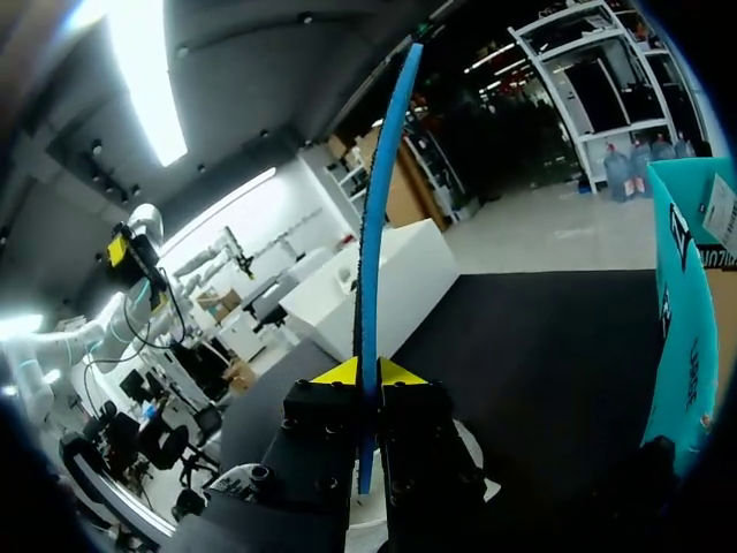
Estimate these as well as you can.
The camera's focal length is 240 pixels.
Which of the insole at pixel (374, 230) or the surface at (538, 134) is the shorter distance from the camera?

The insole at pixel (374, 230), by the look of it.

Is the surface at (257, 366) out past 1 m from the camera?

Yes.

Find the depth of the surface at (439, 135). Roughly is fine.

It's roughly 3.0 m from the lens.

Estimate depth: the surface at (352, 227). Roughly is fine.

The surface at (352, 227) sits about 5.1 m away.

Camera distance of the surface at (471, 336)? Roughly is fine.

Somewhere near 0.3 m.

What's the range from the camera to the surface at (255, 186)? Roughly is fine.

4.3 m.

In this picture, how far from the camera is the surface at (403, 334)? Roughly is fine.

Roughly 0.4 m.

